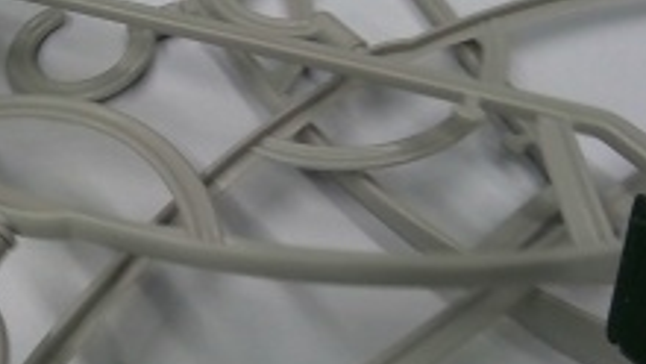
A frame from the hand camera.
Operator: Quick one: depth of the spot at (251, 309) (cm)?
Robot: 21.8 centimeters
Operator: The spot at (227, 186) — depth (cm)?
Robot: 23.9 centimeters
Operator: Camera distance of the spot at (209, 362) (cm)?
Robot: 20.7 centimeters
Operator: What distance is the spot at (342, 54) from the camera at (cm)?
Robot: 24.6 centimeters
